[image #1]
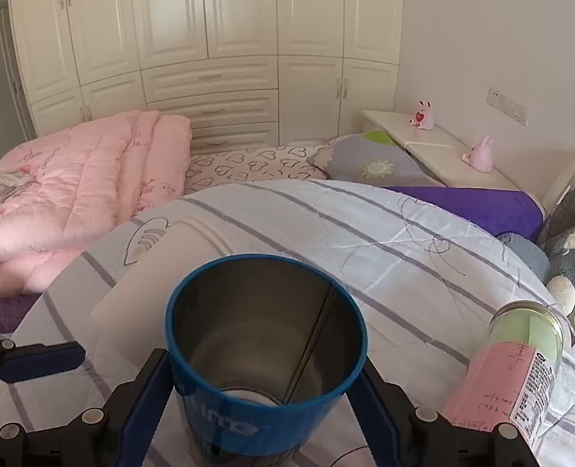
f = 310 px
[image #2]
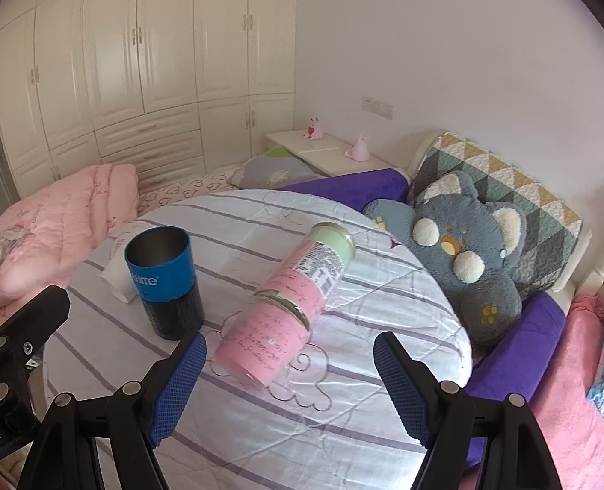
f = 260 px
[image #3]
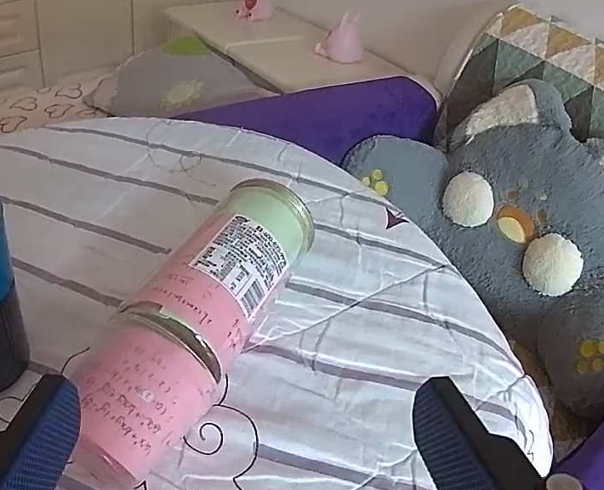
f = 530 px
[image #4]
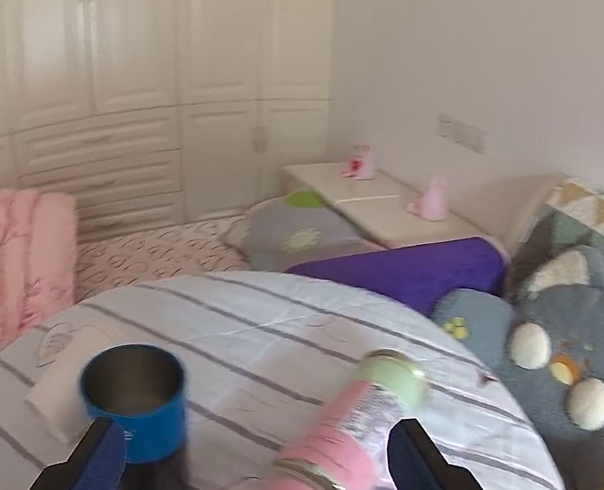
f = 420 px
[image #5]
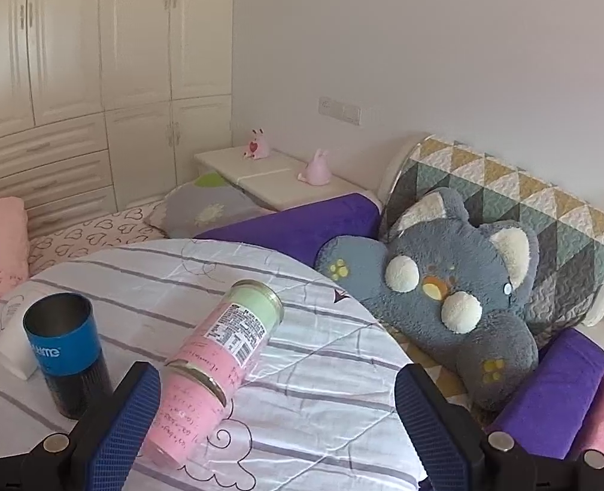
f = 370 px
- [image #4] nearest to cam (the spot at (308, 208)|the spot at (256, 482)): the spot at (256, 482)
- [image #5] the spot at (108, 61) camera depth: 158.5 centimeters
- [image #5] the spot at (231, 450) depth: 27.3 centimeters
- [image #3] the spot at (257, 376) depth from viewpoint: 29.6 centimeters
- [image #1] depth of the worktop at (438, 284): 24.8 centimeters
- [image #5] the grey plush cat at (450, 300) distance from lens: 76.3 centimeters
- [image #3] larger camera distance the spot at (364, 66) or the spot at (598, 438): the spot at (364, 66)
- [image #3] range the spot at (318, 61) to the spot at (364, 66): 12.6 centimeters
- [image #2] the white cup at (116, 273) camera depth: 25.6 centimeters
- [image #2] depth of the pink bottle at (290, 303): 22.8 centimeters
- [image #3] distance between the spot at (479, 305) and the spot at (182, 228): 23.2 centimeters
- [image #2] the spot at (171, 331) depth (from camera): 23.6 centimeters
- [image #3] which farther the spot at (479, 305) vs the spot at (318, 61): the spot at (318, 61)
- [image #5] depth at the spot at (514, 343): 63.1 centimeters
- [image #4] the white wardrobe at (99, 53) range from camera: 158.8 centimeters
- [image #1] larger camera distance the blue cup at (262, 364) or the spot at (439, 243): the spot at (439, 243)
